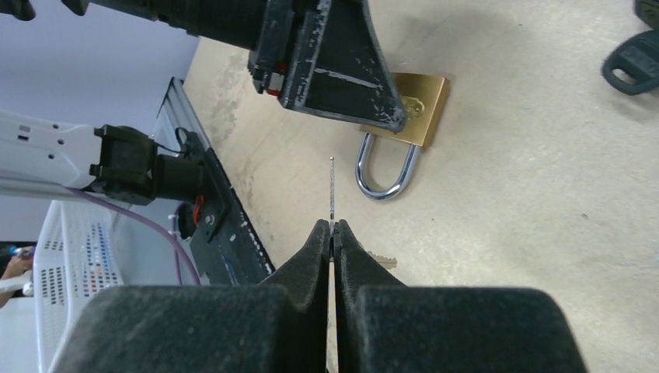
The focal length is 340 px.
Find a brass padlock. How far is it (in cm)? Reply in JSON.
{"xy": [422, 88], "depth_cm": 24.5}
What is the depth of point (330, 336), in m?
0.08
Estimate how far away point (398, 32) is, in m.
0.28
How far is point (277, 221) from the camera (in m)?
0.37
